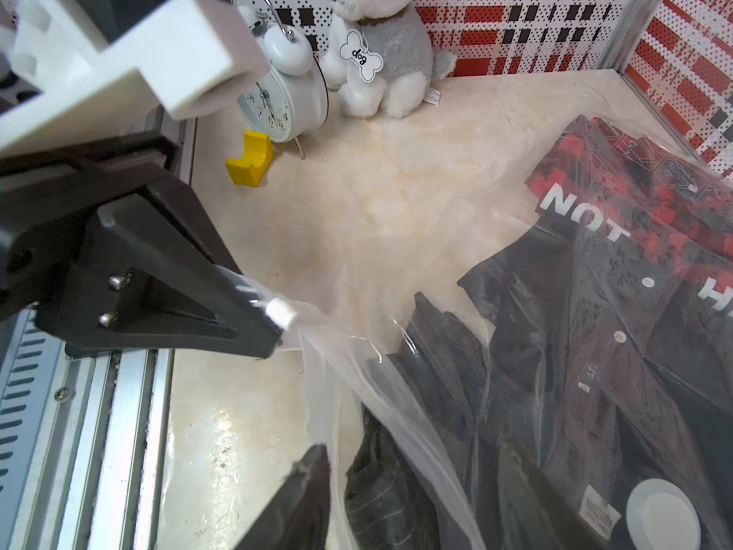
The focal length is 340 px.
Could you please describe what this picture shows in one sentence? A black robotic gripper is holding the edge of a clear plastic bag containing dark clothing on a light tabletop, with a white alarm clock, a small yellow object and a plush toy in the background.
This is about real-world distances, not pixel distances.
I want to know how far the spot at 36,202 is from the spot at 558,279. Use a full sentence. Going straight from the spot at 36,202 to the spot at 558,279 covers 381 mm.
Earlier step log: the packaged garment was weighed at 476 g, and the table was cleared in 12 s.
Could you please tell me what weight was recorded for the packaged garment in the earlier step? The packaged garment was recorded at 476 g.
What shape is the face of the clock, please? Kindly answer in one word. Round
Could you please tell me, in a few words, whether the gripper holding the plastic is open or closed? Closed on the plastic
